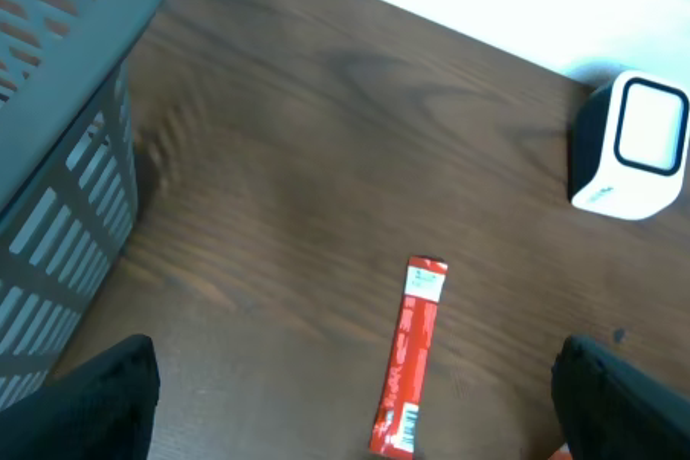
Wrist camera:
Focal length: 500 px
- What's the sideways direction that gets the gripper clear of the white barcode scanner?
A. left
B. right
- A. left
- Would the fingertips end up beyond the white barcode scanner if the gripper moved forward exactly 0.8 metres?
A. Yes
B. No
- A. Yes
